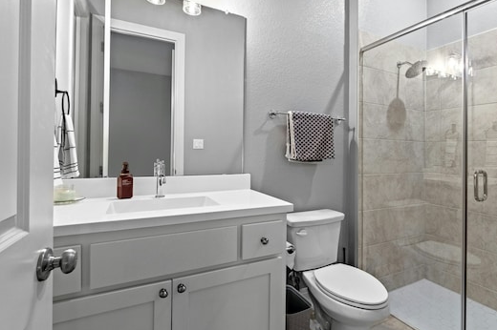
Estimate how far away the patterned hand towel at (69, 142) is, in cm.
124.5
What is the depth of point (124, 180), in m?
1.323
